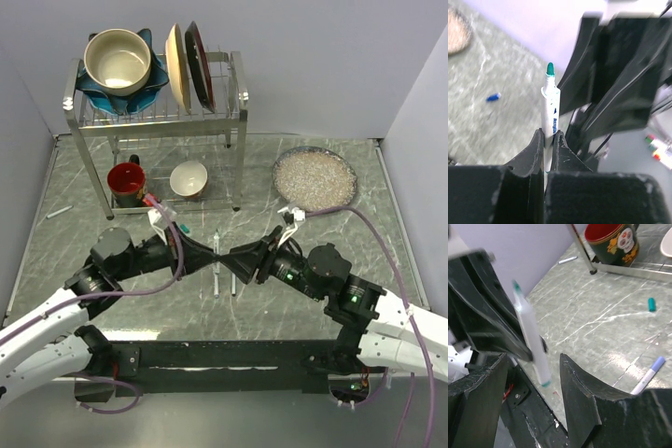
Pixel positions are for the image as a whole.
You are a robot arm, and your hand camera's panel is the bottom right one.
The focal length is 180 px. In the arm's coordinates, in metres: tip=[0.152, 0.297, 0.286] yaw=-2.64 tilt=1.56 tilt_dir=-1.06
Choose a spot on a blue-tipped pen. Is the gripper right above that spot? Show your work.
Blue-tipped pen: pixel (649, 375)
Where the gripper would land: (632, 425)
Error right in the image ≈ 0.055 m
Error up in the image ≈ 0.075 m
Image right, in the arm's axes = (cos(yaw), sin(yaw)) = (cos(-2.64), sin(-2.64)) = (-0.877, -0.481)
Image up, in the arm's axes = (-sin(yaw), cos(yaw)) = (0.481, -0.877)
Move = error right × image right + error up × image up = 0.055 × (-0.877, -0.481) + 0.075 × (0.481, -0.877) = (-0.012, -0.092) m
Target = tip + move = (0.152, 0.297) + (-0.012, -0.092) = (0.140, 0.205) m
Distance to move = √((-0.012)² + (-0.092)²) = 0.093 m
Lined up (within 0.02 m)? 0.093 ≥ 0.02, so no
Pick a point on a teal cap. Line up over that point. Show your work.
Teal cap: pixel (652, 304)
Where the gripper would land: (632, 425)
Error right in the image ≈ 0.113 m
Error up in the image ≈ 0.228 m
Image right, in the arm's axes = (cos(yaw), sin(yaw)) = (cos(-2.64), sin(-2.64)) = (-0.877, -0.481)
Image up, in the arm's axes = (-sin(yaw), cos(yaw)) = (0.481, -0.877)
Move = error right × image right + error up × image up = 0.113 × (-0.877, -0.481) + 0.228 × (0.481, -0.877) = (0.011, -0.254) m
Target = tip + move = (0.152, 0.297) + (0.011, -0.254) = (0.163, 0.043) m
Distance to move = √(0.011² + (-0.254)²) = 0.254 m
Lined up to begin with (within 0.02 m)? 0.254 ≥ 0.02, so no
